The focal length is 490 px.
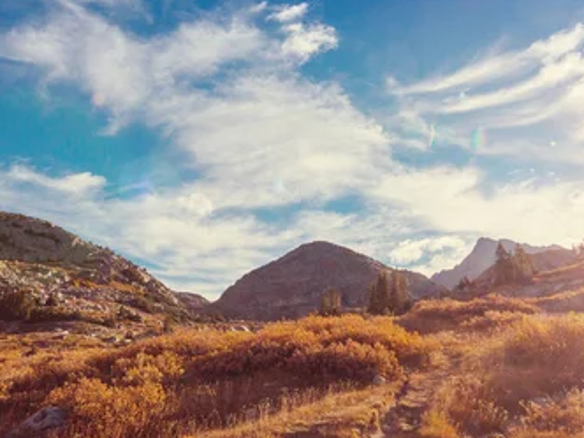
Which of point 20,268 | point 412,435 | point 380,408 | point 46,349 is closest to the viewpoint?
point 412,435

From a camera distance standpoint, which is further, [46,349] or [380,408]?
[46,349]

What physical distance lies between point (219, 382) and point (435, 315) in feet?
68.9

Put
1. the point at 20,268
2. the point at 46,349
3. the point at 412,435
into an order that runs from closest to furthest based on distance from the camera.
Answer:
the point at 412,435 < the point at 46,349 < the point at 20,268

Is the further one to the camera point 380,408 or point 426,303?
point 426,303

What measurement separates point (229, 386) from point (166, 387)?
1859mm

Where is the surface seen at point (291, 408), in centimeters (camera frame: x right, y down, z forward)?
(11, 484, 1300)

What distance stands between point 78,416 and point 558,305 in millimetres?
35287

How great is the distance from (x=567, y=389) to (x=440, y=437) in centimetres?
572

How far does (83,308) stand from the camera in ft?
189

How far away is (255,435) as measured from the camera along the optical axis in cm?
1071

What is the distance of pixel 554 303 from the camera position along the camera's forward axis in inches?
1453

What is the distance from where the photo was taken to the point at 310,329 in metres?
20.8

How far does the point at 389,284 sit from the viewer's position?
214 ft

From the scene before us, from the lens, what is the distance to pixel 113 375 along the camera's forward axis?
1667 centimetres

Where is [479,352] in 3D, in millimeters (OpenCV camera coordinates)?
(7413, 5245, 18456)

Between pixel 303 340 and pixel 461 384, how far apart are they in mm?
6003

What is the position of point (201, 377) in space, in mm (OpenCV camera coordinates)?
(-2687, 4992, 16557)

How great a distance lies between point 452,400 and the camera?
12740mm

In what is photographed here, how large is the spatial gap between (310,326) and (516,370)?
913cm

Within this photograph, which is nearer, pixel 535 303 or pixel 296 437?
pixel 296 437

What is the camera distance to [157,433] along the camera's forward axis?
469 inches

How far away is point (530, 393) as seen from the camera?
13483 mm
